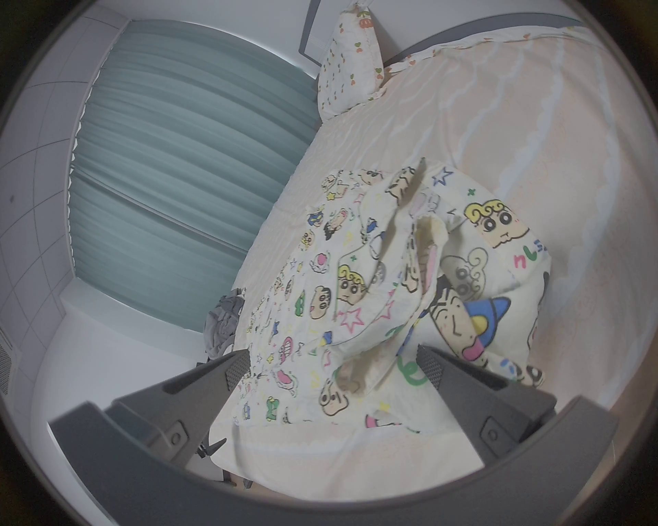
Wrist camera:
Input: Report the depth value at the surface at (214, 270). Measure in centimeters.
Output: 169.9 centimeters.
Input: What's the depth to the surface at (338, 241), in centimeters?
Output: 27.1 centimeters.
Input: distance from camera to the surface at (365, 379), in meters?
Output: 0.128 meters.
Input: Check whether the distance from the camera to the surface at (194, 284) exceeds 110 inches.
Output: No.
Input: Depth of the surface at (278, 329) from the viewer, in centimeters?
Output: 34.0 centimeters.
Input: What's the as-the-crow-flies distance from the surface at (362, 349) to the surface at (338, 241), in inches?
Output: 6.8 inches.
